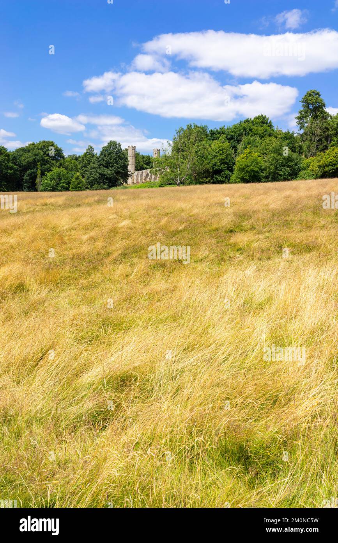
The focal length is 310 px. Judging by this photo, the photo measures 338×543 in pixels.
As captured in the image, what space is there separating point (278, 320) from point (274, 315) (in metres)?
0.14

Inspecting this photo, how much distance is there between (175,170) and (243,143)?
24047 mm

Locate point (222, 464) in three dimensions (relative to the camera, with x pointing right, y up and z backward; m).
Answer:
(0.37, -1.34, -2.12)

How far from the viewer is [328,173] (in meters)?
43.6

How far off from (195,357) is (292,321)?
1.55 m

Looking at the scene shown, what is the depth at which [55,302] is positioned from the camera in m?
5.66

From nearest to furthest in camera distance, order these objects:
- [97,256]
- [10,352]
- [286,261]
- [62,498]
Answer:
1. [62,498]
2. [10,352]
3. [286,261]
4. [97,256]

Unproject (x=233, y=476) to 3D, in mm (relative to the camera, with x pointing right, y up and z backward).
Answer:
(427, -1358, -2029)

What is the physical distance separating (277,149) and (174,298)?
46.7 metres

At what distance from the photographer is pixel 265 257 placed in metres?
7.97

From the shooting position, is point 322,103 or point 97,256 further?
point 322,103

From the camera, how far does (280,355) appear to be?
3389mm

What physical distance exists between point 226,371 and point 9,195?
3237 centimetres

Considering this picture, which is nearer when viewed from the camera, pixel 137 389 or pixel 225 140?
pixel 137 389

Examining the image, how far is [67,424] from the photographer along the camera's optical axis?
2.54 meters

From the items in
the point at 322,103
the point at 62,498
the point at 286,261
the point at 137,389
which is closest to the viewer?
the point at 62,498

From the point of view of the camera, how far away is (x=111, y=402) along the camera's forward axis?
8.80 ft

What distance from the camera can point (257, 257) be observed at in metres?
7.98

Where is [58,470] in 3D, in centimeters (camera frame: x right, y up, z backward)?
(-73, -131, -201)

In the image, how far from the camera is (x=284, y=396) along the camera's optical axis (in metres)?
2.66

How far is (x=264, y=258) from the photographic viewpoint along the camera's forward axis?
791cm

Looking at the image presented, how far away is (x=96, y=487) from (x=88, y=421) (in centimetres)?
72

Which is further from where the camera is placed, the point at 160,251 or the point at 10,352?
the point at 160,251
